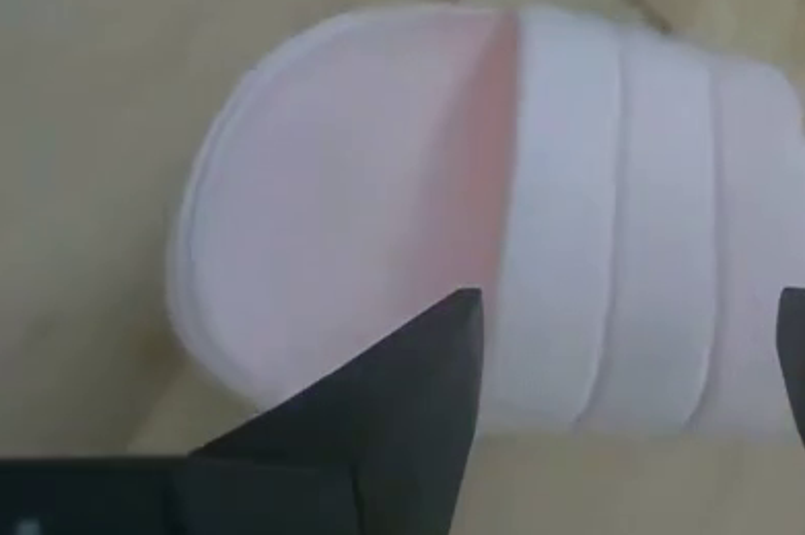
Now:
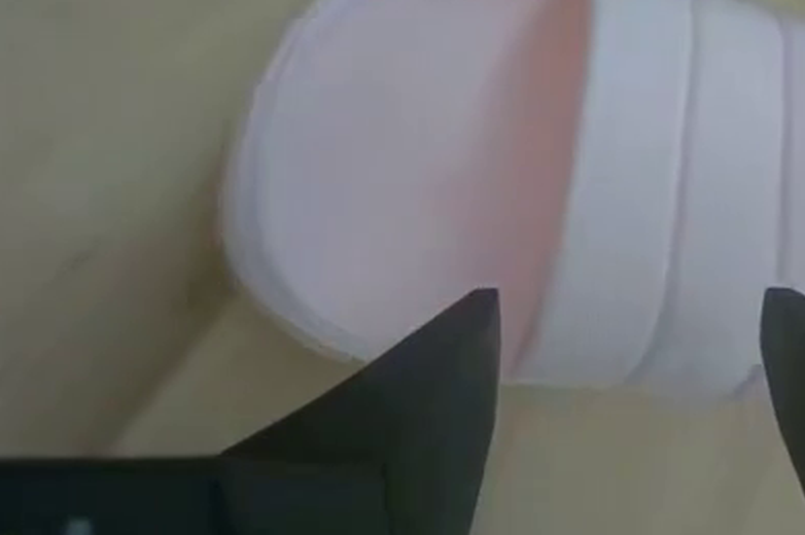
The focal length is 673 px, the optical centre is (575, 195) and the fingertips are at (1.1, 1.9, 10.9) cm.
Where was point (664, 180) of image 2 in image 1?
[601, 213]
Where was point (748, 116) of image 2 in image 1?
[681, 155]
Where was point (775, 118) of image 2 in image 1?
[708, 155]
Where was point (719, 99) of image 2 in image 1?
[651, 141]
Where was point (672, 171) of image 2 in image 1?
[608, 205]
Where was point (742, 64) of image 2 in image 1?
[671, 105]
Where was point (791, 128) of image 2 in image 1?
[725, 163]
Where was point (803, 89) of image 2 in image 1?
[735, 124]
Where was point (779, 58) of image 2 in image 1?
[708, 96]
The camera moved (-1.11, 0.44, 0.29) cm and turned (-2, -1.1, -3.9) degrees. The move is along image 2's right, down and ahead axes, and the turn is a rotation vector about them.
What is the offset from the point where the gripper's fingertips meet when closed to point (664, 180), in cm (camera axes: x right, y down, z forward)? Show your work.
Match in image 1: (601, 213)
Lens distortion: small
With the camera's turn undone = (601, 213) rotated by (2, 1.1, 3.9) degrees = (613, 192)
Disparity in x = 613 - 664 = -51 px
Pixels from centre = 613 - 575 = 38 px
Depth = (focal length × move right - pixels from centre × move ahead) / disparity = (673 × (-1.11) - 38 × 0.29) / (-51) = (-747.03 - 11.02) / (-51) = -758.05 / (-51) = 14.9 cm
Right of the camera = (x - centre x) × depth / focal length = (664 - 575) × 14.9 / 673 = 2.0 cm
Down from the camera = (y - centre y) × depth / focal length = (180 - 195) × 14.9 / 673 = -0.3 cm
From the fingertips = (right, down, depth) - fingertips = (2.0, -0.3, 14.9) - (1.1, 1.9, 10.9) = (0.9, -2.2, 4.0) cm
Would the fingertips close on that exact spot? no
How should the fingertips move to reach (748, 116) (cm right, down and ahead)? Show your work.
Match in image 1: (681, 155)
Lens distortion: small
With the camera's turn undone = (681, 155) rotated by (2, 1.1, 3.9) degrees = (698, 139)
Disparity in x = 698 - 748 = -50 px
Pixels from centre = 698 - 575 = 123 px
Depth = (focal length × move right - pixels from centre × move ahead) / disparity = (673 × (-1.11) - 123 × 0.29) / (-50) = (-747.03 - 35.67) / (-50) = -782.7 / (-50) = 15.7 cm
Right of the camera = (x - centre x) × depth / focal length = (748 - 575) × 15.7 / 673 = 4.0 cm
Down from the camera = (y - centre y) × depth / focal length = (116 - 195) × 15.7 / 673 = -1.8 cm
From the fingertips = (right, down, depth) - fingertips = (4.0, -1.8, 15.7) - (1.1, 1.9, 10.9) = (2.9, -3.7, 4.8) cm
Would the fingertips close on that exact spot? no
